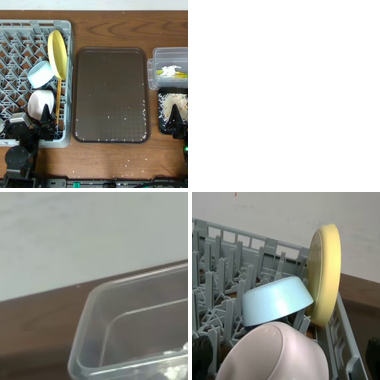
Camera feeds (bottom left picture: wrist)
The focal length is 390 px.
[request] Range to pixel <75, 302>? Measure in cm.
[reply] 58.8
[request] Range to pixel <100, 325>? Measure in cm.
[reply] 32.4
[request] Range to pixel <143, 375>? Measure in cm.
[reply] 23.9
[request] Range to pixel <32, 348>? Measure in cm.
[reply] 50.9
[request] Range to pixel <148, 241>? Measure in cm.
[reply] 60.1
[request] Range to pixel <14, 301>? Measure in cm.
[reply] 66.6
